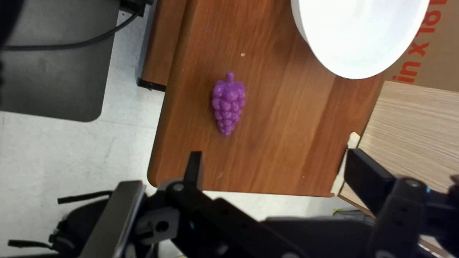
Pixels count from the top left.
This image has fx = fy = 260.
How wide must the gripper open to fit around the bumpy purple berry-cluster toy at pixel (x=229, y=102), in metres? roughly 0.040m
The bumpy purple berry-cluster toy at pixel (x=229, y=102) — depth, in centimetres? Roughly 31.0cm from the viewpoint.
